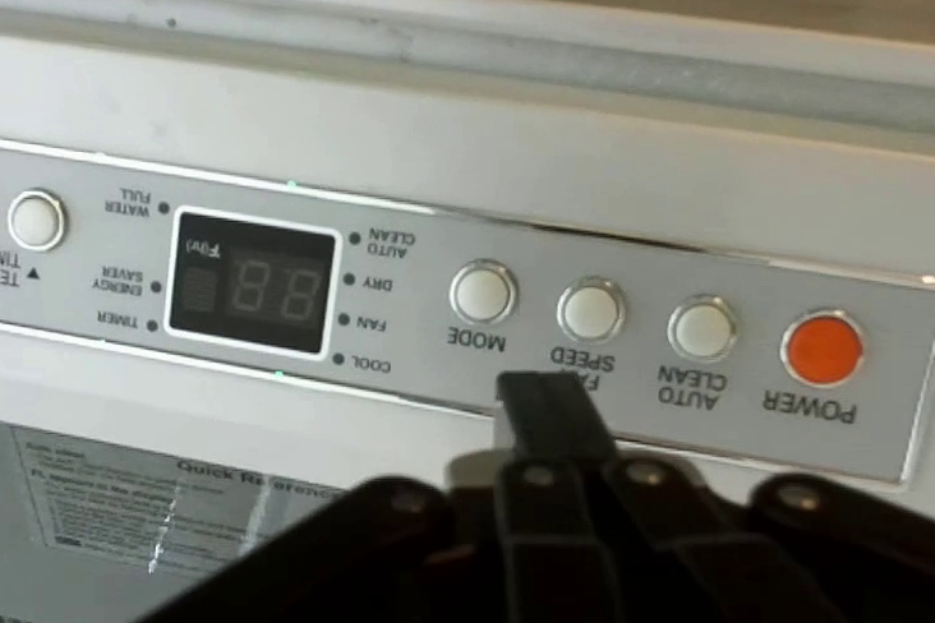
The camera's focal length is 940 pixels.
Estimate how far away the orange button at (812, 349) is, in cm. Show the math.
Physical size ≈ 1.7 cm
Edge pixels: (783, 349), (862, 349)
Size in the image = 862 - 783 = 79 px
Distance from the camera = focal length · physical size / size in the image = 940 · 1.7 / 79 = 20.2 cm
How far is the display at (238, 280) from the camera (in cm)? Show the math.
Physical size ≈ 4.1 cm
Edge pixels: (171, 271), (331, 293)
Size in the image = √((331 - 171)² + (293 - 271)²) = 162 px
Distance from the camera = focal length · physical size / size in the image = 940 · 4.1 / 162 = 23.8 cm
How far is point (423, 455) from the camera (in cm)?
23.4
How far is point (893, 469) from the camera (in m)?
0.22
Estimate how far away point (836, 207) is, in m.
0.21
